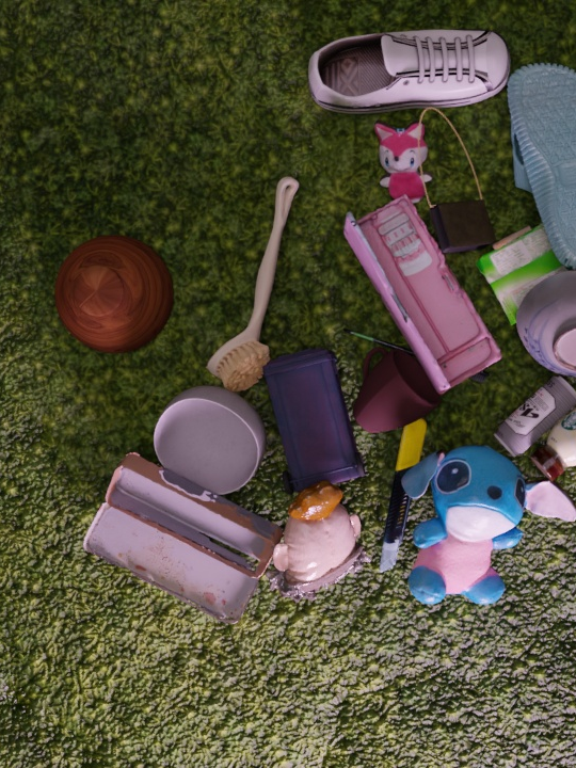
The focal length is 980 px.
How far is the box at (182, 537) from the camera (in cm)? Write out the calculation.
Edge pixels: (105, 493), (263, 574)
True span ≈ 21.6 cm
Apparent span = √((263 − 105)² + (574 − 493)²) = 178 px
Depth = focal length × true span ÷ apparent span = 980 × 21.6 ÷ 178 = 118.9 cm
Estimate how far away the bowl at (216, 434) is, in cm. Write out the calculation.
Edge pixels: (162, 412), (260, 462)
True span ≈ 13.2 cm
Apparent span = √((260 − 162)² + (462 − 412)²) = 110 px
Depth = focal length × true span ÷ apparent span = 980 × 13.2 ÷ 110 = 117.6 cm
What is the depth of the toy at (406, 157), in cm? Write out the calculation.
Edge pixels: (406, 128), (414, 202)
True span ≈ 9.0 cm
Apparent span = √((414 − 406)² + (202 − 128)²) = 74 px
Depth = focal length × true span ÷ apparent span = 980 × 9.0 ÷ 74 = 119.2 cm
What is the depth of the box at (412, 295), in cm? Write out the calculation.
Edge pixels: (373, 211), (472, 377)
True span ≈ 22.4 cm
Apparent span = √((472 − 373)² + (377 − 211)²) = 193 px
Depth = focal length × true span ÷ apparent span = 980 × 22.4 ÷ 193 = 113.7 cm
